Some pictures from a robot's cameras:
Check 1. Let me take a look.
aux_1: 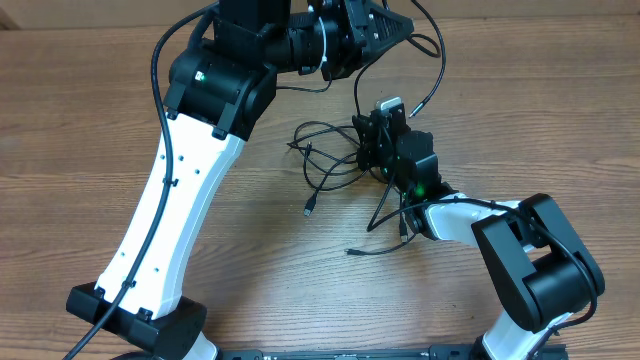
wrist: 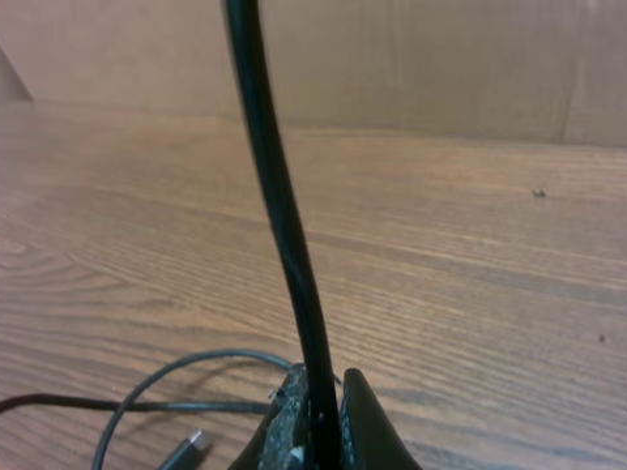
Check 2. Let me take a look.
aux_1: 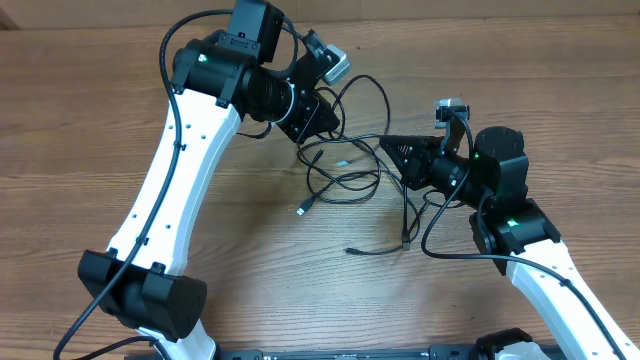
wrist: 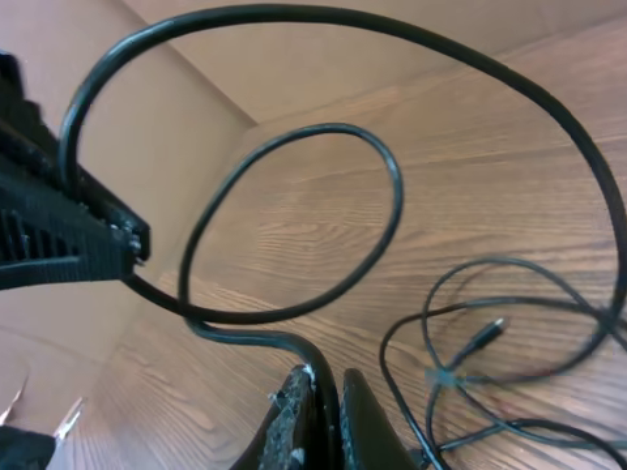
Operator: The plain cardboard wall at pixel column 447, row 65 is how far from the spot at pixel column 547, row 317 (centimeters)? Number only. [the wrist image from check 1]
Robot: 23.2
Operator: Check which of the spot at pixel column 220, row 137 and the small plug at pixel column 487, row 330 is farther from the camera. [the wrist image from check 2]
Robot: spot at pixel column 220, row 137
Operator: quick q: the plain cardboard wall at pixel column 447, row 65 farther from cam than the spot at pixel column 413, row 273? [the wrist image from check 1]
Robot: Yes.
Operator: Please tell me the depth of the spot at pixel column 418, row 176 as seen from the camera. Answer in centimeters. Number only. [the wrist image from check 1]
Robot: 35.0
